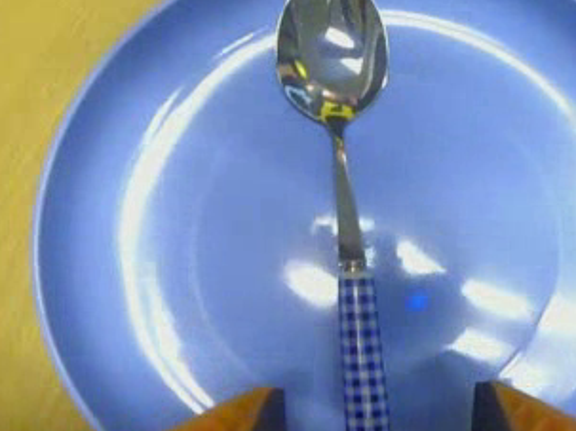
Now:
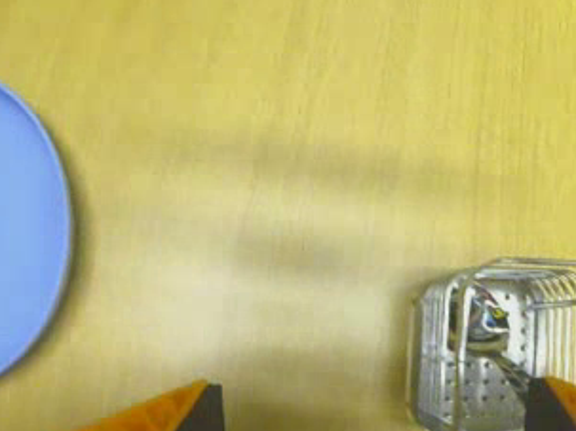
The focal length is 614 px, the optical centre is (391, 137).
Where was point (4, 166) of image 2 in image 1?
[556, 148]
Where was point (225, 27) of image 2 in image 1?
out of view
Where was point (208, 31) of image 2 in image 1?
out of view
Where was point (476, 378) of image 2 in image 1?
out of view
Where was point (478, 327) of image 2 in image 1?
out of view
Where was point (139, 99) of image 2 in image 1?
out of view
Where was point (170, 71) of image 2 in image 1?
out of view
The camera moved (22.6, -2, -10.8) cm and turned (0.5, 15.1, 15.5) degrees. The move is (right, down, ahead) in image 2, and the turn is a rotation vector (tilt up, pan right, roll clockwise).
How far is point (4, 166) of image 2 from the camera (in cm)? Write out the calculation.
In image 1: (556, 148)
Lens distortion: too large to triangulate
Estimated depth ≈ 30.5 cm
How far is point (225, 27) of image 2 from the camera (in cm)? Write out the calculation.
In image 1: out of view, so can't triangulate
Estimated depth ≈ 37.3 cm
